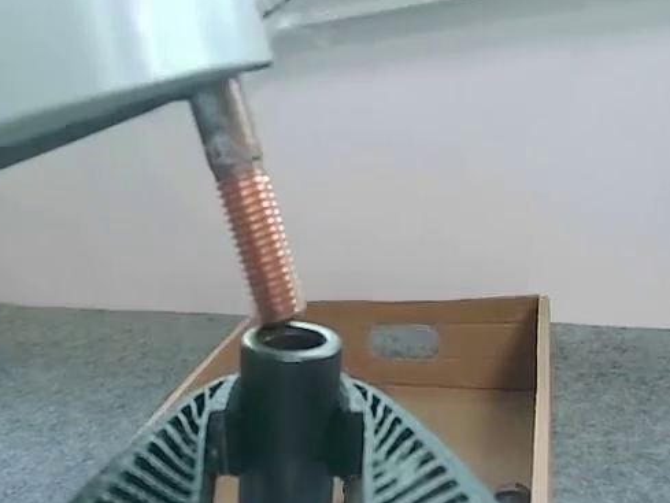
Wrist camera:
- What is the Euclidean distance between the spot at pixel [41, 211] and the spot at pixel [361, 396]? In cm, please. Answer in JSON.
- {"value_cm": 63.3}
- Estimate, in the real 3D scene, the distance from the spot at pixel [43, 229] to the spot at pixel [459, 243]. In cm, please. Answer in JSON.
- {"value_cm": 45.7}
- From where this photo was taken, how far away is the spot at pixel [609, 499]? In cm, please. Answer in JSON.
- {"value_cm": 28.3}
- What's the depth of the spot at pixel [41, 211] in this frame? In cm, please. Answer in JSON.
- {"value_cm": 66.6}
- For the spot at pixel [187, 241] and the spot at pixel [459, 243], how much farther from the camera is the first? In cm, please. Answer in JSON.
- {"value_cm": 13.1}
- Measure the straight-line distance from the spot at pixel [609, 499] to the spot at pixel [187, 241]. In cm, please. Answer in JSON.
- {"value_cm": 42.8}
